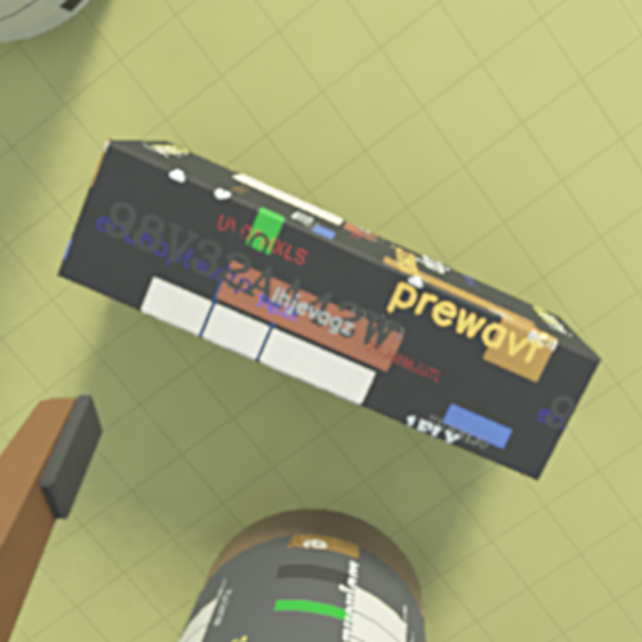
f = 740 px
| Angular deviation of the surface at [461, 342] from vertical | 90° |
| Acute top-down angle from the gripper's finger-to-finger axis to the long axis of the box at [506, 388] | 25° |
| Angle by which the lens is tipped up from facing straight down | 14° |
